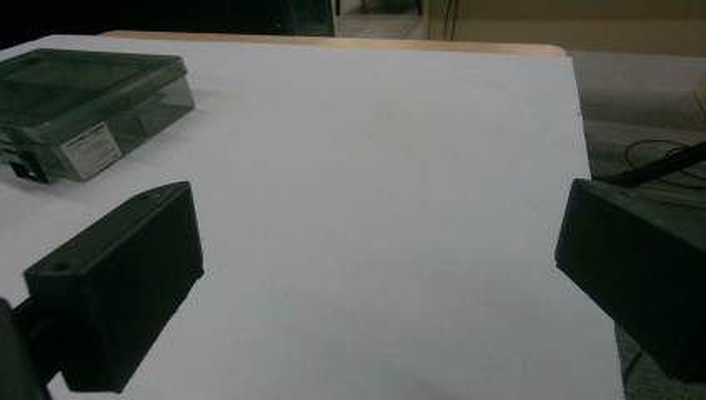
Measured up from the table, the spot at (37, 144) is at 0.03 m.
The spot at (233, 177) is 0.00 m above the table.
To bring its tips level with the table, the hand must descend 0.06 m.
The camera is 0.14 m above the table.
